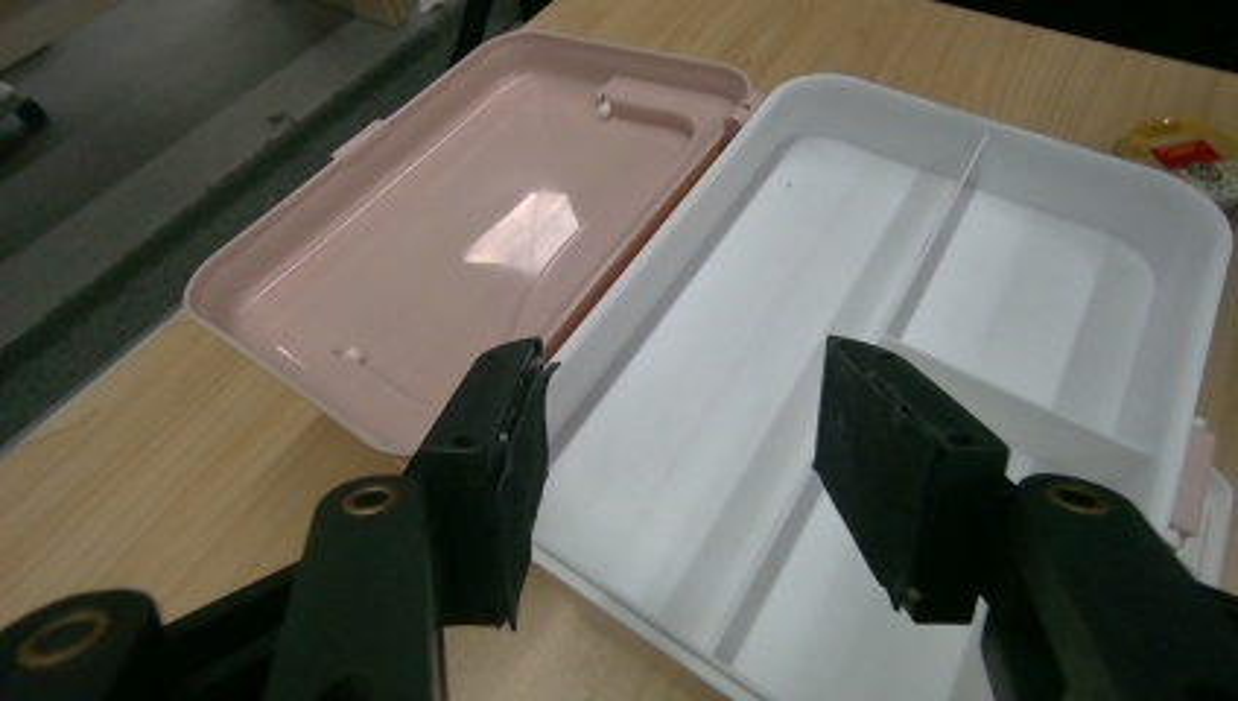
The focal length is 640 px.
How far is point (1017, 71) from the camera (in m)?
0.449
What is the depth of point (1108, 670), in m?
0.047
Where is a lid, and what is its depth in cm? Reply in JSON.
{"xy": [445, 249], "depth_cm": 27.1}
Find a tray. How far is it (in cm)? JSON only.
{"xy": [892, 223], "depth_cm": 24.2}
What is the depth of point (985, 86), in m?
0.444
